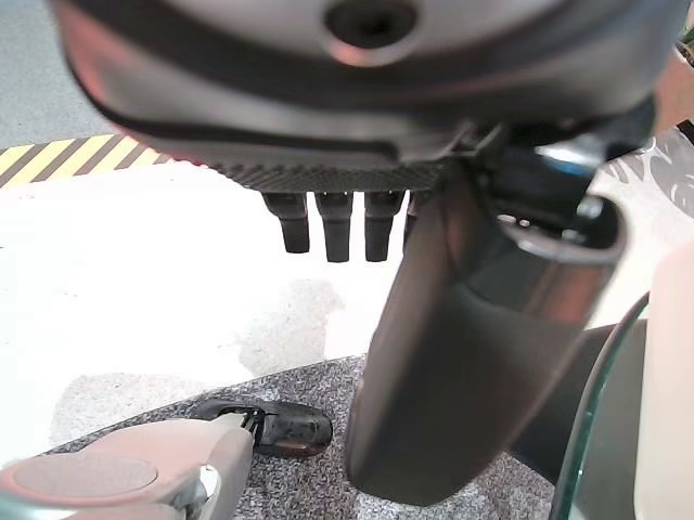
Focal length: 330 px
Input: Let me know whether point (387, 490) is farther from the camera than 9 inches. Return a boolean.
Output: false
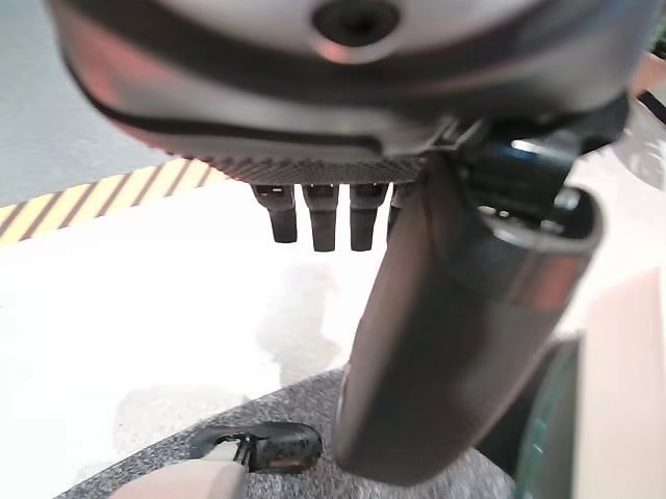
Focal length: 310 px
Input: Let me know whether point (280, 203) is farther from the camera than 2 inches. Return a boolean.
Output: true
